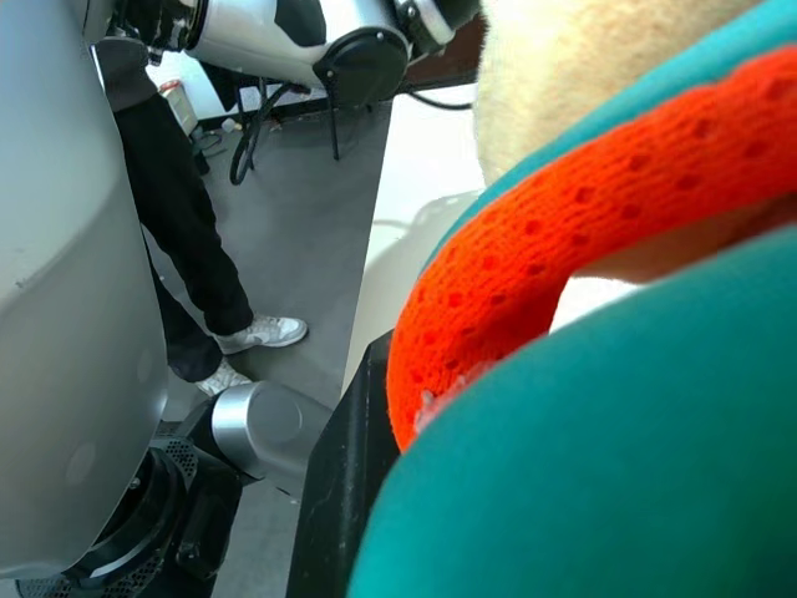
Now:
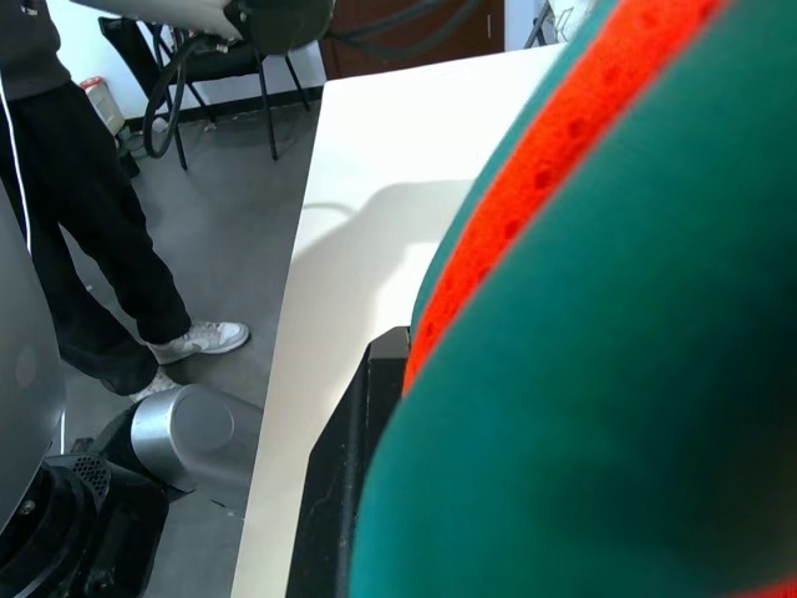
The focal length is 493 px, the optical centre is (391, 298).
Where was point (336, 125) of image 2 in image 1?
[404, 137]
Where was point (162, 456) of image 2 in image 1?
[238, 445]
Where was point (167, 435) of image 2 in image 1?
[243, 426]
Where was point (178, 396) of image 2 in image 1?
[253, 392]
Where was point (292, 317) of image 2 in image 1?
[360, 323]
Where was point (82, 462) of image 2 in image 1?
[173, 445]
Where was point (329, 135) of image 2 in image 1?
[397, 147]
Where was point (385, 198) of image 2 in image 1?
[451, 212]
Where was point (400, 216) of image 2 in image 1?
hidden
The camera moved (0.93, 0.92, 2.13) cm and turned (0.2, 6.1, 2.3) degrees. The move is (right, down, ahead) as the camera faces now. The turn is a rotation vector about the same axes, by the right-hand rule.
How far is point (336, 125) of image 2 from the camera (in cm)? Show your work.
In image 1: (404, 137)
Lens distortion: small
Corrected for the turn = (404, 137) rotated by (-0.2, -6.1, -2.3) degrees = (345, 139)
Shift in y = 139 - 125 = 14 px
Pixels from centre = 139 - 298 = -159 px
Depth = (focal length * move down - pixels from centre * move ahead) / shift = (493 * 0.92 - (-159) * 2.13) / 14 = (453.56 - (-338.67)) / 14 = 792.23 / 14 = 56.6 cm
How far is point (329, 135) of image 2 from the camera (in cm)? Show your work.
In image 1: (397, 147)
Lens distortion: small
Corrected for the turn = (397, 147) rotated by (-0.2, -6.1, -2.3) degrees = (338, 149)
Shift in y = 149 - 135 = 14 px
Pixels from centre = 149 - 298 = -149 px
Depth = (focal length * move down - pixels from centre * move ahead) / shift = (493 * 0.92 - (-149) * 2.13) / 14 = (453.56 - (-317.37)) / 14 = 770.93 / 14 = 55.1 cm
